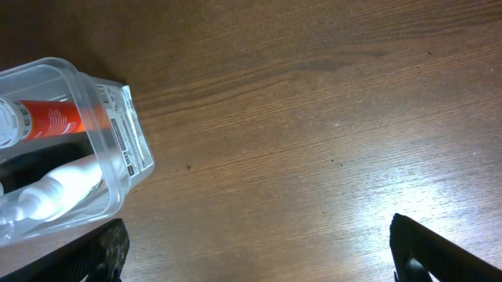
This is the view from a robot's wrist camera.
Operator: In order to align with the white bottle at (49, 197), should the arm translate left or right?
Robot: Left.
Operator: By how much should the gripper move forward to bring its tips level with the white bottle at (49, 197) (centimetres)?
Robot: I'd say 8.3 centimetres.
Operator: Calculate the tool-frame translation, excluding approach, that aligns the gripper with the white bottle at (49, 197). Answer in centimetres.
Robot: Go 15.2 centimetres to the left and 4.8 centimetres down.
